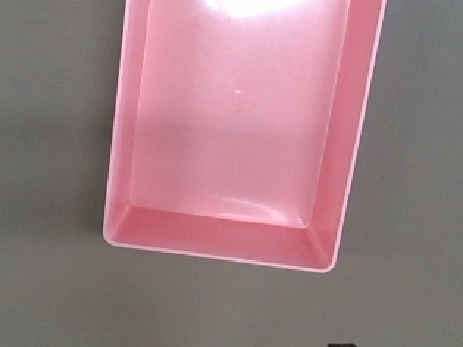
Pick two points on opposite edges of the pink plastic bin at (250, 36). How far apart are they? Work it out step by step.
True size ≈ 24.5 cm
Edge pixels: (119, 80), (363, 112)
Size in pixels = √((363 - 119)² + (112 - 80)²) = 246 px
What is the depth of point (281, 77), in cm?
64.1
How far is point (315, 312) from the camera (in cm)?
70.4
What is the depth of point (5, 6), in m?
0.635
